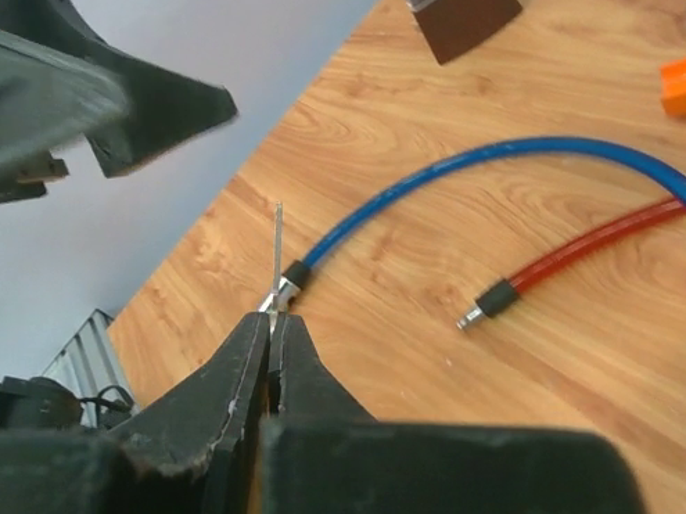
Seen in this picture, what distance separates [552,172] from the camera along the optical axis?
45.9 centimetres

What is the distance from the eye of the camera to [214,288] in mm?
652

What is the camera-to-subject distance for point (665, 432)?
12.56 inches

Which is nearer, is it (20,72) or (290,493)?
(290,493)

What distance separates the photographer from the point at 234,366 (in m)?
0.10

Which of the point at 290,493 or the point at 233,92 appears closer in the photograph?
the point at 290,493

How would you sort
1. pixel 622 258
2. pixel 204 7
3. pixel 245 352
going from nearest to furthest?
pixel 245 352 < pixel 622 258 < pixel 204 7

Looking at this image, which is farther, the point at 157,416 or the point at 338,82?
the point at 338,82

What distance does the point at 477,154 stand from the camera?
50.6cm

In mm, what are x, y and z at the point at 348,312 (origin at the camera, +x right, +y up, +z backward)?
(3, -47, -506)

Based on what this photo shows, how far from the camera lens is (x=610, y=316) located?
370 mm

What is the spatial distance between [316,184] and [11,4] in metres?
0.40

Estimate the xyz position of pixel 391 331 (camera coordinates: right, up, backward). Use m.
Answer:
(0.036, -0.058, -0.466)

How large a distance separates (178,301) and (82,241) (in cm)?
18.3

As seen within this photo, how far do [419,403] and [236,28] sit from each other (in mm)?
560

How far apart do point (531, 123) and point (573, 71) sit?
56mm

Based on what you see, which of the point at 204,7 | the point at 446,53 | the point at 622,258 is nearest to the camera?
the point at 622,258

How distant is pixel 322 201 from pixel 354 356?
0.20m

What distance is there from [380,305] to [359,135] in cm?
23.4

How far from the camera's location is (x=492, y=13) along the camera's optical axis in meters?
0.58

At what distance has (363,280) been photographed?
1.696 ft

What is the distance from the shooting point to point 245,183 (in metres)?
0.74

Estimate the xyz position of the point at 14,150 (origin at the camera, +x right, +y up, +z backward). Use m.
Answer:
(-0.104, 0.034, -0.179)
